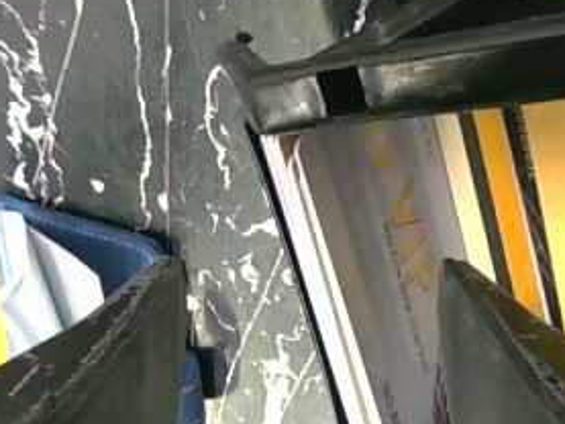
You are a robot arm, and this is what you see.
Now determine: the spot at (119, 225) or the spot at (398, 325), which is farther from the camera?

The spot at (119, 225)

What distance separates the spot at (229, 341) from the camera?

Roughly 26.5 centimeters

The spot at (431, 290) or the spot at (339, 255), farther from camera?

The spot at (431, 290)

Estimate the real-world distance between the spot at (398, 325) and the spot at (431, 290).

Roughly 1.6 centimeters

Work out whether the spot at (52, 227) or the spot at (376, 84) is the more distant one.

The spot at (52, 227)

Say how far the spot at (52, 227) is from the spot at (376, 84).

Roughly 18.7 centimeters

How far from the spot at (339, 255) is the spot at (119, 225)?

Roughly 12.8 centimeters

